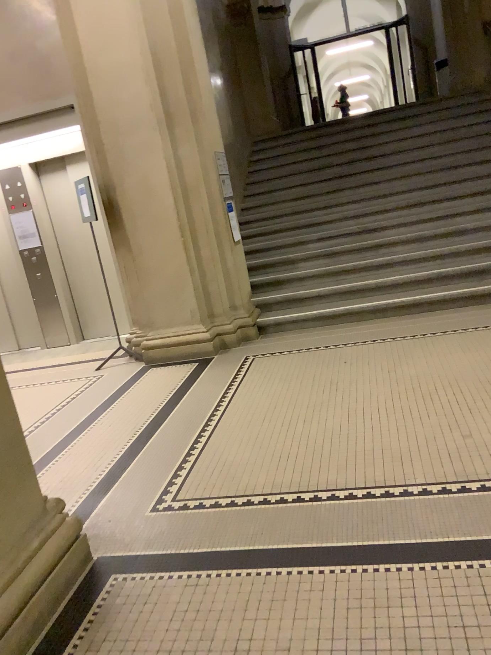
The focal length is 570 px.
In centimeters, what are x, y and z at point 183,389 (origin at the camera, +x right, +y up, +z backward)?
(-49, -49, -452)

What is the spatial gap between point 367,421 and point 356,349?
145cm

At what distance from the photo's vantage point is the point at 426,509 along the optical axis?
234cm

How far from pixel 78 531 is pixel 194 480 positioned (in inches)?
27.3

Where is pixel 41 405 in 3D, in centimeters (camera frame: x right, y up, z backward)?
(-170, -65, -475)

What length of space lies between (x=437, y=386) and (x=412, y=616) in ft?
6.42

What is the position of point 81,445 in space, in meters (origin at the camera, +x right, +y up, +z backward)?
(-1.08, -0.77, -3.75)

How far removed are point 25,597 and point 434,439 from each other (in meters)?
1.98

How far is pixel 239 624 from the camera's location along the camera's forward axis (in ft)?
6.33

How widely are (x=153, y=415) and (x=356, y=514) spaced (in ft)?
6.56

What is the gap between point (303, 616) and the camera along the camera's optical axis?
1.91 meters

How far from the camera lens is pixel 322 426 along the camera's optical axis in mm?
3334

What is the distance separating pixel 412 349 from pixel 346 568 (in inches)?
102

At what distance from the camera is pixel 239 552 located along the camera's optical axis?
91.6 inches

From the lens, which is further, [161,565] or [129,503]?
[129,503]

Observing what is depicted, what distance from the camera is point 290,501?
260 centimetres

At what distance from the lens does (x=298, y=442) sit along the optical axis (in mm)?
3191

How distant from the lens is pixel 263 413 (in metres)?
3.72

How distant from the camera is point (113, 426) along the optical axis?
3.98 m
